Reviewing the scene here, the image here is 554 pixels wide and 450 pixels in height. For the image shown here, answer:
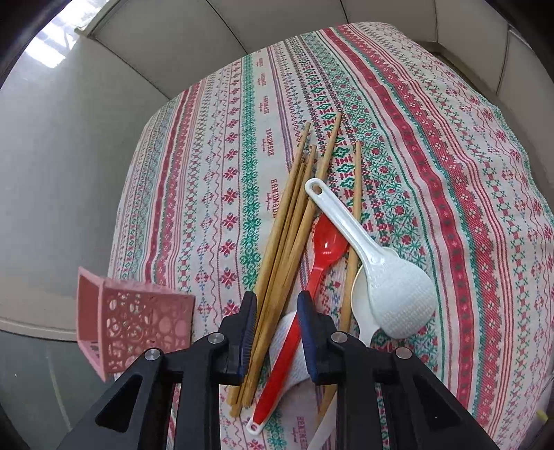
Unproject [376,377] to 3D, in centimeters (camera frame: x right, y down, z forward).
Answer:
(3.7, 5.0, 6.2)

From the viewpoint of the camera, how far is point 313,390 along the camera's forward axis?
13.4cm

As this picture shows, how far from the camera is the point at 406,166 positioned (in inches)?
5.81

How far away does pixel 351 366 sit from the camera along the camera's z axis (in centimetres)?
6.1

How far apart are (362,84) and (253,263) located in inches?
9.21

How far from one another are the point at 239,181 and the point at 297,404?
0.216m

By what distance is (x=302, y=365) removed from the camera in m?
0.136

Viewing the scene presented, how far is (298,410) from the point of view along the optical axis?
13.3 cm

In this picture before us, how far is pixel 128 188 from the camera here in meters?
0.327

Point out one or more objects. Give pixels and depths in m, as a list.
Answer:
- red spoon (320, 256): 0.153 m
- white rice paddle (377, 267): 0.129 m

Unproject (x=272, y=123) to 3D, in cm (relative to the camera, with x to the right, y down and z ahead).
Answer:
(-0.6, -13.8, 21.7)

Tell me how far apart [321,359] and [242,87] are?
0.356 meters

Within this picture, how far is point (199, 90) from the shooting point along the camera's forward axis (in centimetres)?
31.8

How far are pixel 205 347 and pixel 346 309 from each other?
0.325ft

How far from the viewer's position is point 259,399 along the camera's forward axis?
148 mm

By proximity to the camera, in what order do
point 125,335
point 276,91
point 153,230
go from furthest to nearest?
1. point 153,230
2. point 276,91
3. point 125,335

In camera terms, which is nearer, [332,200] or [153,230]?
[332,200]

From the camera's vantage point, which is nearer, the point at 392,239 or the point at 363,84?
the point at 392,239
